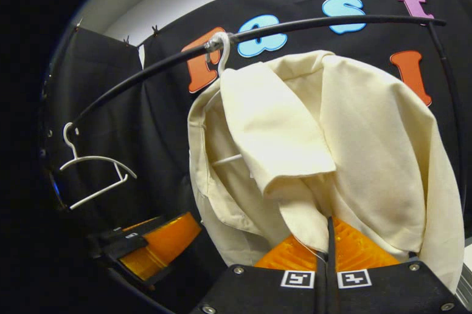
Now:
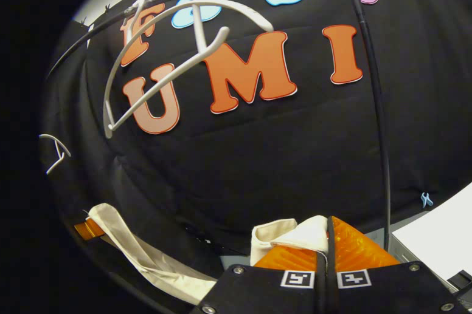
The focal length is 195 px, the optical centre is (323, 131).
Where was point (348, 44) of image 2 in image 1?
[416, 70]
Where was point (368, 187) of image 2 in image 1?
hidden
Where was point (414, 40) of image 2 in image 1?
out of view
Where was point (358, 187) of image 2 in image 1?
hidden
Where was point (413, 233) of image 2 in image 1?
out of view
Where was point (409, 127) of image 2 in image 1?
out of view
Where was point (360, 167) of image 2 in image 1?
hidden
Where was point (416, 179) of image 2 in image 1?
out of view
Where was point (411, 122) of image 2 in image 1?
out of view
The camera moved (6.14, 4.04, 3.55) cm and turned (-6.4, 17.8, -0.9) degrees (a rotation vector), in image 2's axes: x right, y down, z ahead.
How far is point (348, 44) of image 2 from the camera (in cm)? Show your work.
In image 1: (416, 70)
Lens distortion: too large to triangulate
Estimated depth ~ 75.9 cm
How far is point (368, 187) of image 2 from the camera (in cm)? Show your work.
In image 1: hidden, so can't triangulate
Estimated depth ~ 101.6 cm
